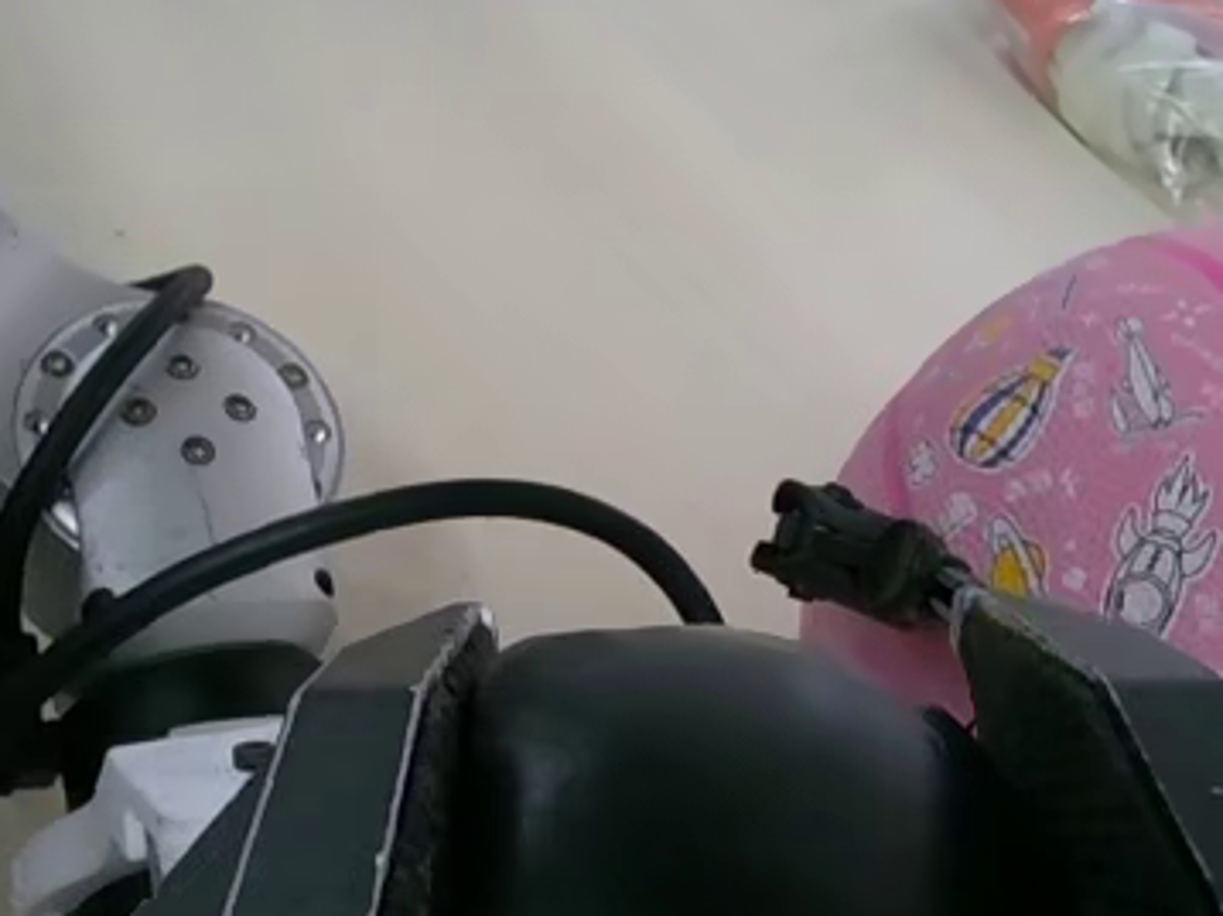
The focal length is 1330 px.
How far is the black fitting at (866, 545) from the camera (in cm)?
23.9
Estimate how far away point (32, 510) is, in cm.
22.1
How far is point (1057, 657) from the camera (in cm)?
8.0
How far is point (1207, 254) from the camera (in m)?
0.256
